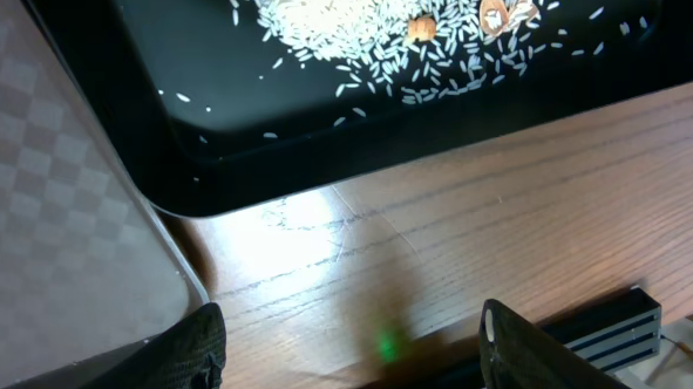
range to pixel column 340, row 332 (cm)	26.2
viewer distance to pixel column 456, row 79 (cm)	19.2
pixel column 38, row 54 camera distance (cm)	15.8
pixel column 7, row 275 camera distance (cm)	20.1
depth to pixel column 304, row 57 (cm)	17.6
